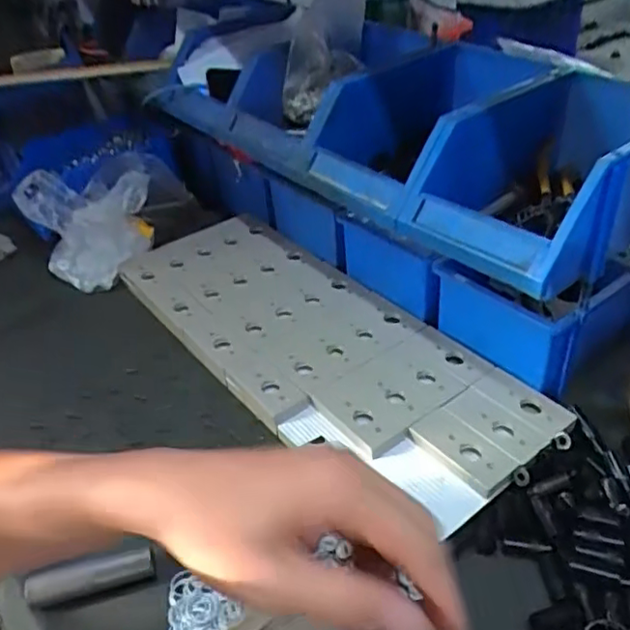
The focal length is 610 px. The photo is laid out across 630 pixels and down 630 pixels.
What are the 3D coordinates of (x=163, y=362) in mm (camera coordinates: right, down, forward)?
(-167, 53, 680)

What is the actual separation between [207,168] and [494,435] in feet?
1.791

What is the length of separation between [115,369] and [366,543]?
49.2 centimetres

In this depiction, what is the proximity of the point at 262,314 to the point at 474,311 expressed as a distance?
0.803 feet

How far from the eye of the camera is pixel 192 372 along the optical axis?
670 millimetres

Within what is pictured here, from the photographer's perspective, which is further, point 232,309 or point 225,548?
point 232,309

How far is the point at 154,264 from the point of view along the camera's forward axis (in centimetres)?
82.5

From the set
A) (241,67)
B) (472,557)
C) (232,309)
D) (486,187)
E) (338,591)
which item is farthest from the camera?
(241,67)

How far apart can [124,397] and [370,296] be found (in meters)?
0.306

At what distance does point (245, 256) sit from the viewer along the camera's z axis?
82.9 centimetres

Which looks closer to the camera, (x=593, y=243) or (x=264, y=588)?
(x=264, y=588)

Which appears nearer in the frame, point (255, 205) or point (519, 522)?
point (519, 522)

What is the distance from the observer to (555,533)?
1.573 ft

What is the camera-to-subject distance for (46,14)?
877 millimetres

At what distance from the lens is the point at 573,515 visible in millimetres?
486

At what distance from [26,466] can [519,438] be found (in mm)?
405

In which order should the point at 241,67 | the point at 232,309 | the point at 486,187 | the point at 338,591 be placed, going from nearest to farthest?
the point at 338,591, the point at 486,187, the point at 232,309, the point at 241,67

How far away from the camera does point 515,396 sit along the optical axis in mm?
593

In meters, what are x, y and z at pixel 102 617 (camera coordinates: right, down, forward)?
(-0.160, 0.229, 0.464)

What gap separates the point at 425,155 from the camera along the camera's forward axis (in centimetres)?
57.3

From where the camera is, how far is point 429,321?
0.696 meters

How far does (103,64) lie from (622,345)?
80.6cm

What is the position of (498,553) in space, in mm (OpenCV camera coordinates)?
(145, 189, 486)
